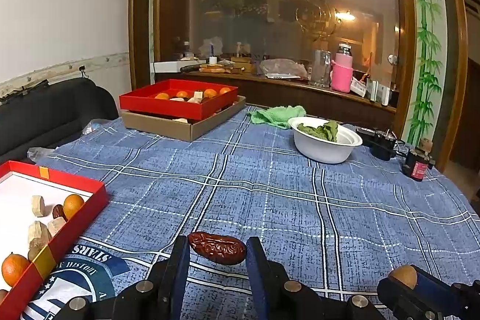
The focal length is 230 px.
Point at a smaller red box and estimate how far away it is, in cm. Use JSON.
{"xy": [137, 100], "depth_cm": 48.3}
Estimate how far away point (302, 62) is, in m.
0.864
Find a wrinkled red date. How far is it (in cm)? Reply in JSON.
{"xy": [220, 249], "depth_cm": 11.3}
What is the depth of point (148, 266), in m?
0.186
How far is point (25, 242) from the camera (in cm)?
18.9
